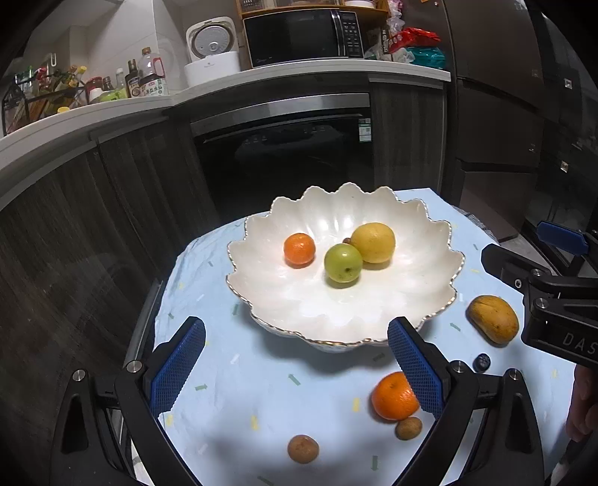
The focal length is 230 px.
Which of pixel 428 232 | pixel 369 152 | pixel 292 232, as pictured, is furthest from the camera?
pixel 369 152

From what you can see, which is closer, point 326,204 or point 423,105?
point 326,204

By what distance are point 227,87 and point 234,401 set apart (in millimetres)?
730

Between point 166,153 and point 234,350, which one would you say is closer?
point 234,350

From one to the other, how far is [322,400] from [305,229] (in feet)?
0.845

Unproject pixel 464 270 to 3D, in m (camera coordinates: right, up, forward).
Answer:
(0.246, -0.024, 0.272)

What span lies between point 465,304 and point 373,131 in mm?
655

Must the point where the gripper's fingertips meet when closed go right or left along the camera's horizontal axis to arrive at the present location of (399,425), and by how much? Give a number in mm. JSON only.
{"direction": "right", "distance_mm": 89}

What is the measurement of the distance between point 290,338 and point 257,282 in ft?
0.261

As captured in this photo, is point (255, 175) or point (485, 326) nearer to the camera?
point (485, 326)

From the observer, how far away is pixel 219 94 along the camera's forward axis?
1.791 feet

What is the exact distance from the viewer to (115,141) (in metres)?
0.308

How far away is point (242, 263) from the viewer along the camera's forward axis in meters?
0.279

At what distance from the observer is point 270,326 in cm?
18.5

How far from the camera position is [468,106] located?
20.51 inches

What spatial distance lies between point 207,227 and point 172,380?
2.606 feet

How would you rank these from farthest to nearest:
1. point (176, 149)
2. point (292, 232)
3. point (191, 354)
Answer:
1. point (176, 149)
2. point (292, 232)
3. point (191, 354)

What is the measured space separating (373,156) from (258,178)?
0.414 meters

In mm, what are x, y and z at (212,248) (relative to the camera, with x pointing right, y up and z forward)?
(-151, 11, 396)

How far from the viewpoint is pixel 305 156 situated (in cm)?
71.4

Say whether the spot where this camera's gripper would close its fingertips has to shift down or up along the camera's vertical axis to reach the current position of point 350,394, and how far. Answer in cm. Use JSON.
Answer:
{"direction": "down", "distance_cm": 9.9}

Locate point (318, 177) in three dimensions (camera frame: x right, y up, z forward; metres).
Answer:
(0.078, 0.265, 0.767)

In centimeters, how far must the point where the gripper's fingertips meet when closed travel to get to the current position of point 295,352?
12.3

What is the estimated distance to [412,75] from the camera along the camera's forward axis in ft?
1.715

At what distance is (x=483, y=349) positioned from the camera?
0.179 metres

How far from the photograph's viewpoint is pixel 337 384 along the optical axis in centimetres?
19.6

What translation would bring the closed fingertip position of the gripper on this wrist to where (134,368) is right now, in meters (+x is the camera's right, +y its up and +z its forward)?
(-0.059, -0.007, -0.070)
